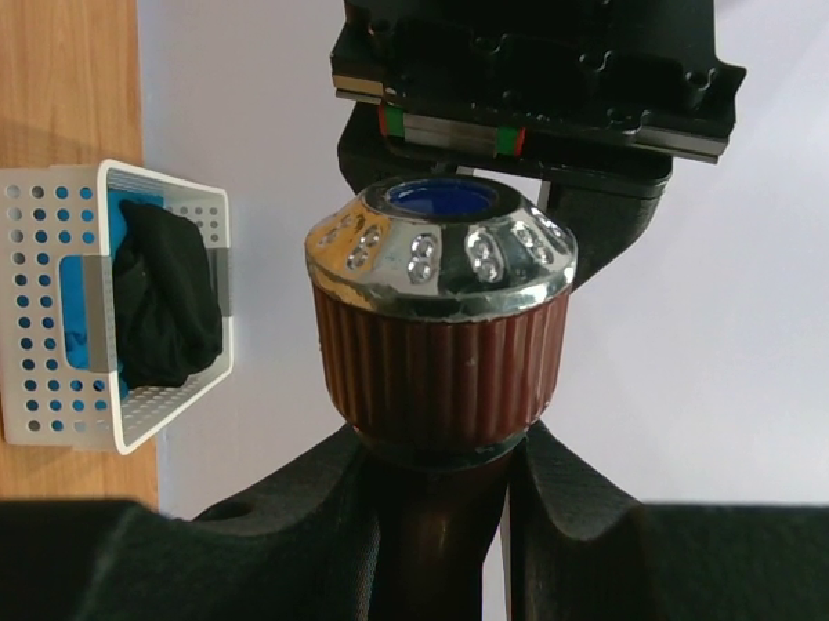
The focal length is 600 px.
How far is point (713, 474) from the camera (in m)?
0.789
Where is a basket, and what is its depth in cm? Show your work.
Position in the image: (64, 409)
Endpoints: (102, 162), (124, 452)
Span in the image = sqrt((124 - 102)^2 + (452 - 162)^2) = 291 px
True span ≈ 20.3 cm
Depth = focal length * true span / span in the image = 600 * 20.3 / 291 = 41.9 cm
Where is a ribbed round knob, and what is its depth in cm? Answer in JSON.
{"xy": [438, 262], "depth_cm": 7.3}
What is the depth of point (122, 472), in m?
0.598
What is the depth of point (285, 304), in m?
0.705
